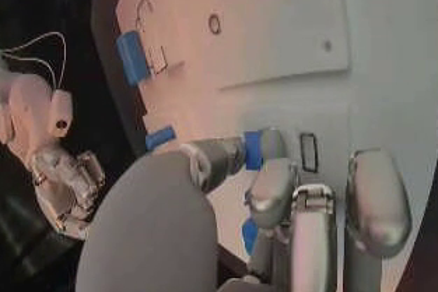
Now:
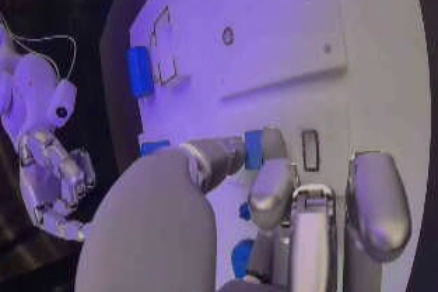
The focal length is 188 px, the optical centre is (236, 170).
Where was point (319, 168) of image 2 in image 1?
[319, 169]
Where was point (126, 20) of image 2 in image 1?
[111, 2]
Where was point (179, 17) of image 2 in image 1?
[162, 3]
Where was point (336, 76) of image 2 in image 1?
[338, 75]
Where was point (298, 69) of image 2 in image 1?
[295, 66]
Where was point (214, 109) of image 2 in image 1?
[212, 98]
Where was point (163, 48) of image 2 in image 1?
[151, 34]
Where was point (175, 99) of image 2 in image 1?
[173, 85]
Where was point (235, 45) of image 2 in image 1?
[224, 34]
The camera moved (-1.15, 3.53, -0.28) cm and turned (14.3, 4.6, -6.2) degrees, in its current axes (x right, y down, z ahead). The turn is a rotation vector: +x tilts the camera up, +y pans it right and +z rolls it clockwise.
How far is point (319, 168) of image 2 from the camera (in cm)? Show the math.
Same point in image 1: (319, 169)
Lens distortion: too large to triangulate
Depth by eye ≈ 12.2 cm
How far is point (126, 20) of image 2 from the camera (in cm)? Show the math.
Same point in image 1: (111, 2)
Lens distortion: too large to triangulate
Depth by eye ≈ 31.6 cm
